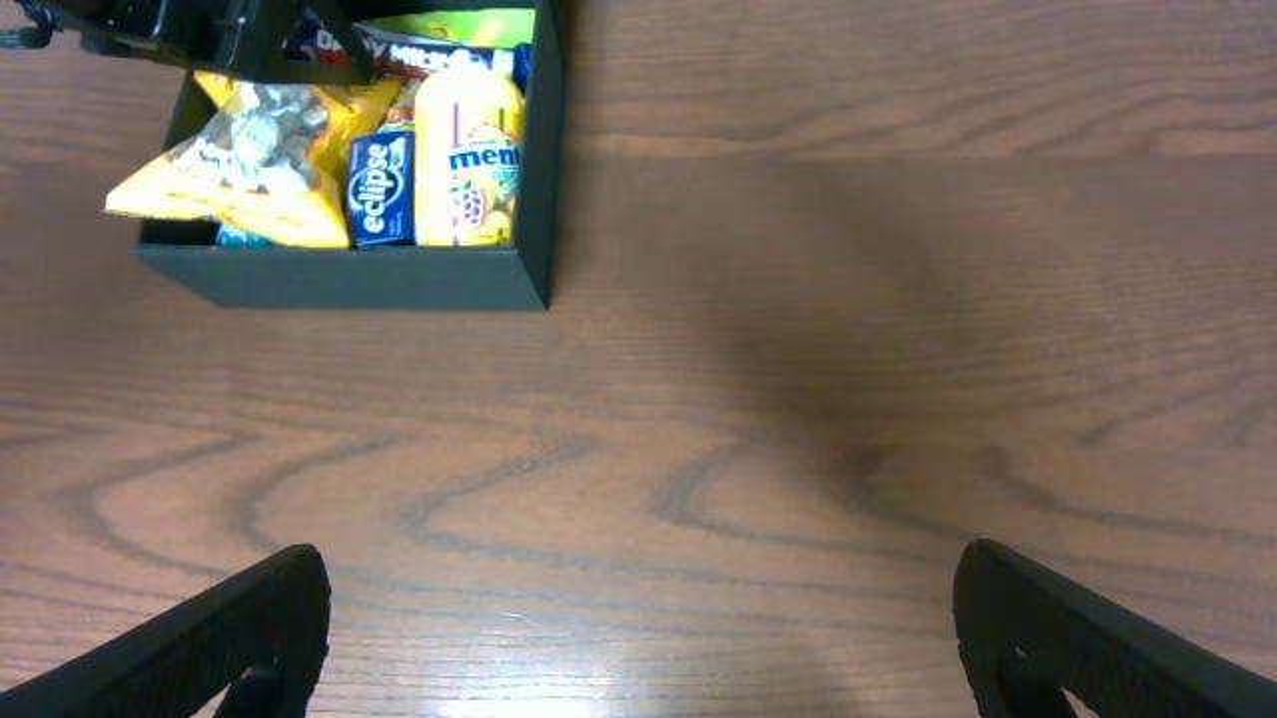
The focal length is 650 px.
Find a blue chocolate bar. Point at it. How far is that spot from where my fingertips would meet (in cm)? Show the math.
Where the fingertips would meet: at (631, 593), depth ≈ 9.5 cm
Blue chocolate bar: at (380, 190), depth ≈ 34.5 cm
Ahead = object depth − fingertip depth = 34.5 − 9.5 = 25.0 cm
Right of the fingertips ≈ -13.5 cm
Down from the fingertips ≈ -12.3 cm
Total distance = √(ahead² + right² + down²) = √(25.0² + (-13.5)² + (-12.3)²) = 31.0 cm
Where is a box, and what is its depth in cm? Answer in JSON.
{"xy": [388, 278], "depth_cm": 34.2}
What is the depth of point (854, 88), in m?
0.414
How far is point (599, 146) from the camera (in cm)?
41.1
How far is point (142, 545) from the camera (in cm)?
34.9
